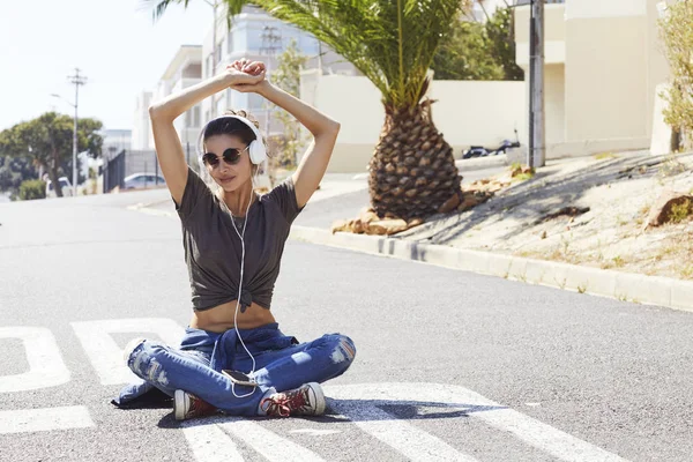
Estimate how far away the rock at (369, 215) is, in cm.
1670.3
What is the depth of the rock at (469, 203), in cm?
1603.1
